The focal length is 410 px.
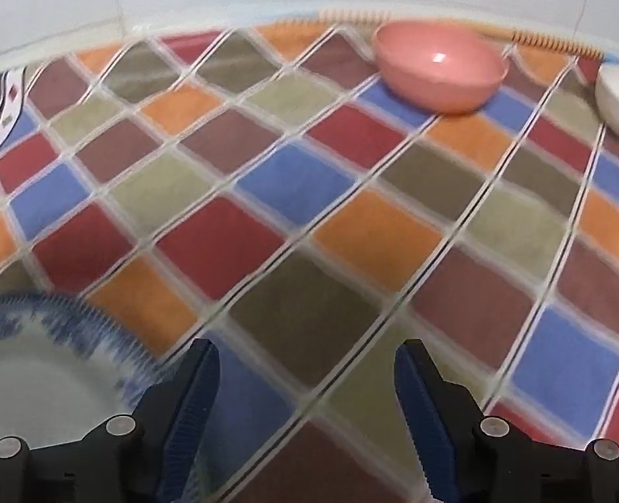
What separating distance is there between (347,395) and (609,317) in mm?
185

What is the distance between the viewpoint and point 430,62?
0.351 m

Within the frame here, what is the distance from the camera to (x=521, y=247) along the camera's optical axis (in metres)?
0.250

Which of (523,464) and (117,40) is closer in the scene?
(523,464)

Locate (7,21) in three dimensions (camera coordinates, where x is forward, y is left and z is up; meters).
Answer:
(0.316, 0.351, 0.263)

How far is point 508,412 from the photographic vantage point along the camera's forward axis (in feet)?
0.612

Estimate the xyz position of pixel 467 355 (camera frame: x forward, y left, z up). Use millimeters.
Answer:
(207, -87, -58)

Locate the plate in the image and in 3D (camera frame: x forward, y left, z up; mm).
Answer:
(24,397), at (173, 157, -82)

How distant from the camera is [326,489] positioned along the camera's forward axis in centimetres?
16.7

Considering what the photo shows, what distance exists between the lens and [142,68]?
35.3 cm

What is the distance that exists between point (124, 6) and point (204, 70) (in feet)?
0.418

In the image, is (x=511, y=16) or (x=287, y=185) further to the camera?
(x=511, y=16)

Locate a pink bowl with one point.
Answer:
(440, 67)

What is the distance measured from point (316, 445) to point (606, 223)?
27.7 cm

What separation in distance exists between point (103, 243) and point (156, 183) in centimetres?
6.1

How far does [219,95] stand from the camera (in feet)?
1.140

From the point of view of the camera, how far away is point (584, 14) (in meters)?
0.372

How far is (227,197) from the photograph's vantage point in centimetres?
27.4

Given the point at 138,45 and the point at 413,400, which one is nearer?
the point at 413,400
